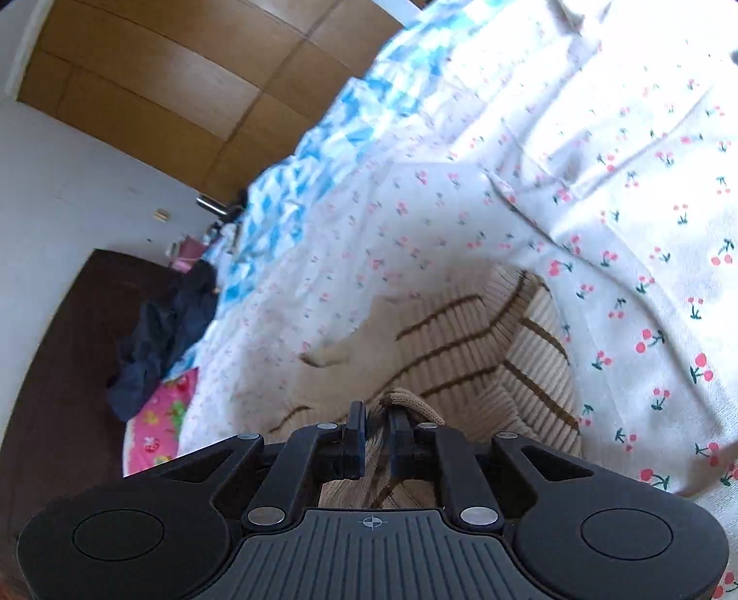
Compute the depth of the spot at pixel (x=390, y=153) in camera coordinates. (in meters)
0.488 m
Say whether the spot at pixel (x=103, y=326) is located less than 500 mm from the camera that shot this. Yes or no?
No
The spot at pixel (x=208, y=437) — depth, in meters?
0.612 m
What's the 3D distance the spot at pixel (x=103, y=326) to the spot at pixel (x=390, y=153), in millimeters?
1264 mm
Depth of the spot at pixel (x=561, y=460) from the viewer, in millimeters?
68 mm
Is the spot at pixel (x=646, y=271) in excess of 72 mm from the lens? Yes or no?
Yes
